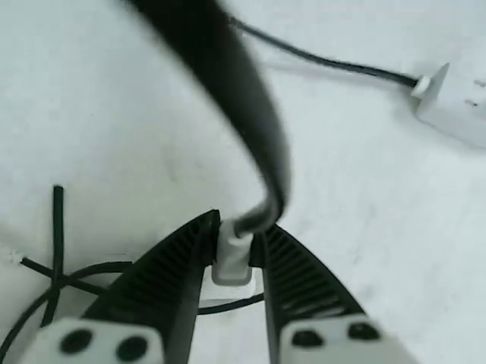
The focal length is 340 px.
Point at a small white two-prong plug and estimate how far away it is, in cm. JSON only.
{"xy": [229, 265], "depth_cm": 12.7}
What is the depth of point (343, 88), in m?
0.20
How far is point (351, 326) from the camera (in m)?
0.08
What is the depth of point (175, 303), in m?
0.09
